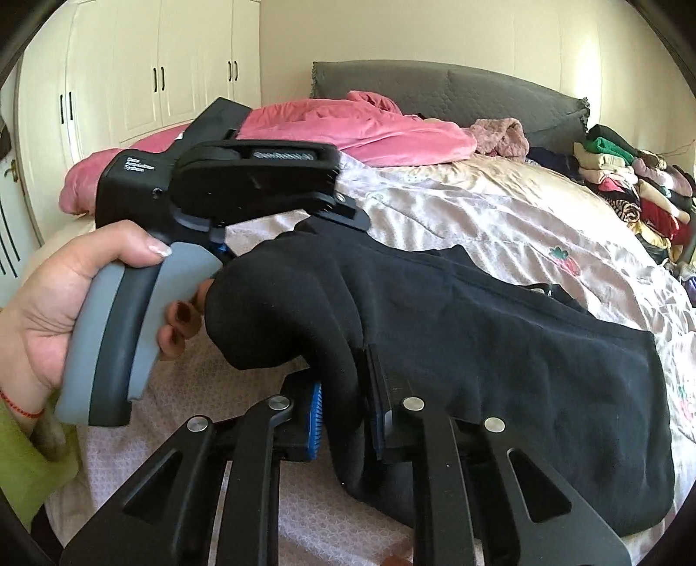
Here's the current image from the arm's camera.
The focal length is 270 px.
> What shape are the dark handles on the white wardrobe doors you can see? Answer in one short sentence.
They are thin, upright bars.
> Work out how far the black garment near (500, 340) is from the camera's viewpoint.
~16.5 cm.
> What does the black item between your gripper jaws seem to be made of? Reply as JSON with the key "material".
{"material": "fabric"}
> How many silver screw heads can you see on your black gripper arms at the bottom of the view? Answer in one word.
Four
